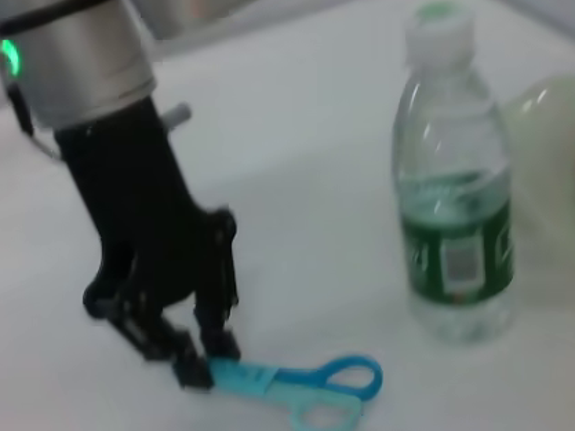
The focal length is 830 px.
Is the gap between the camera and pixel column 59, row 364 smaller than 90 cm? Return JSON.
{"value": true}

From where the camera stands, is pixel column 109, row 2 or pixel column 532, row 94 closer? Return JSON.
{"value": "pixel column 109, row 2"}

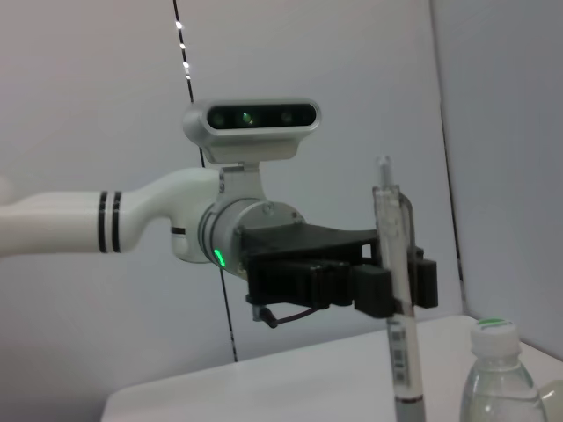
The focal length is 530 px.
Is the gap between the camera and pixel column 11, row 57 smaller than 40 cm? Return JSON.
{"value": false}

From where the camera stands, is pixel column 480, row 288 or pixel column 224, row 398 closer? Return JSON.
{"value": "pixel column 224, row 398"}

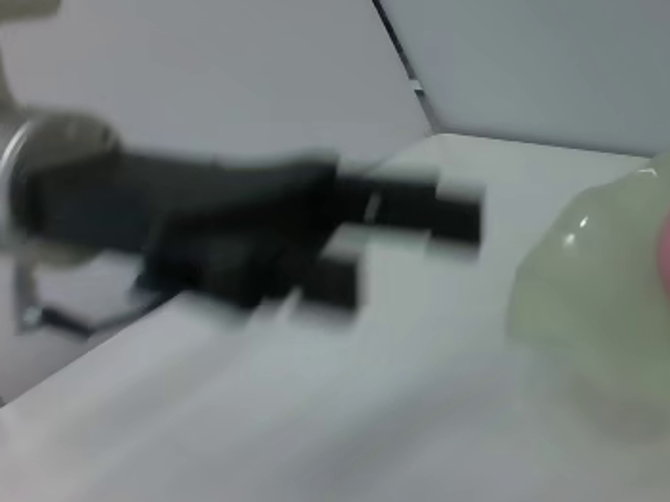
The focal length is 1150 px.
Is the gap between the camera and pixel column 373, row 466 smaller than 30 cm? Return JSON.
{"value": false}

From where the camera stands, is the pale green fruit plate near column 604, row 300 or pixel column 287, row 41 closer? Return JSON.
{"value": "pale green fruit plate near column 604, row 300"}

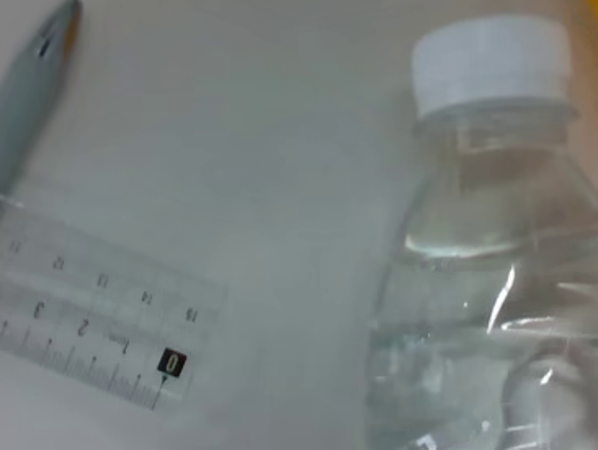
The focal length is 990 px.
Is the gap between the camera and the bottle near column 520, row 393 smaller than 28 cm? Return JSON.
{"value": true}

